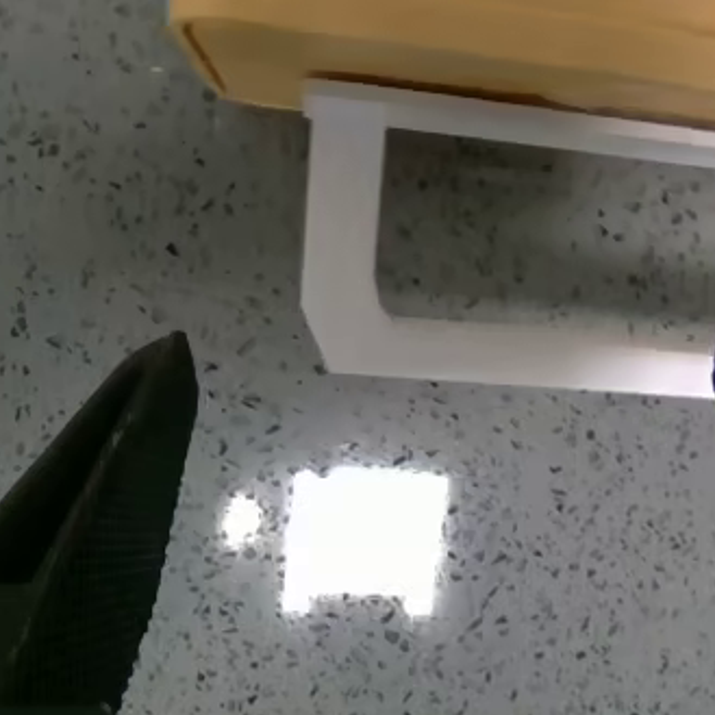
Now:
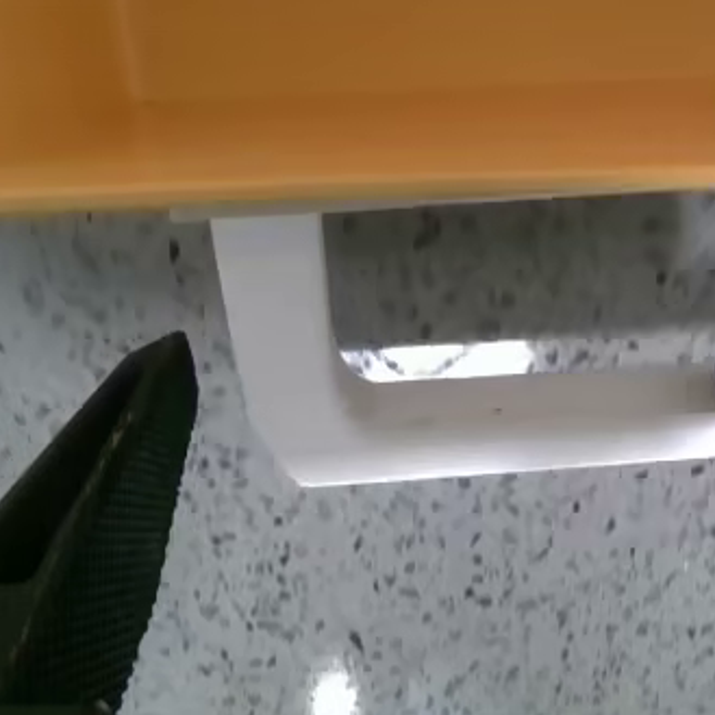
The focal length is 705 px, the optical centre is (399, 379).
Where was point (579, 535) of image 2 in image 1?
[488, 701]
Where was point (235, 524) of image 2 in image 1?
[220, 665]
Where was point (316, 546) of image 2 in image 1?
[281, 691]
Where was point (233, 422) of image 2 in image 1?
[238, 579]
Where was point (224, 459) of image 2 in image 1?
[224, 609]
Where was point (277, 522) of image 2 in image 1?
[254, 666]
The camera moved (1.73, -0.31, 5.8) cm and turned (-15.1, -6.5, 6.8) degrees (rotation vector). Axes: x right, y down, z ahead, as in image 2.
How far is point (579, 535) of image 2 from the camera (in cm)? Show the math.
Same point in image 1: (488, 701)
Lens distortion: small
Without the rotation = (488, 701) rotated by (15.1, 6.5, -6.8) degrees = (586, 485)
Parallax in y = 485 − 535 = -50 px
Pixels from centre = 485 − 379 = 106 px
Depth = (focal length × move down − pixels from centre × move ahead) / parallax = (705 × (-0.31) − 106 × 5.8) / (-50) = (-218.55 − 614.8) / (-50) = -833.35 / (-50) = 16.7 cm
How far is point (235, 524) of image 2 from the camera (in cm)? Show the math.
Same point in image 1: (220, 665)
Lens distortion: small
Without the rotation = (220, 665) rotated by (15.1, 6.5, -6.8) degrees = (334, 475)
Parallax in x = 334 − 235 = 99 px
Pixels from centre = 334 − 399 = -65 px
Depth = (focal length × move right − pixels from centre × move ahead) / parallax = (705 × 1.73 − (-65) × 5.8) / 99 = (1219.65 − (-377)) / 99 = 1596.65 / 99 = 16.1 cm
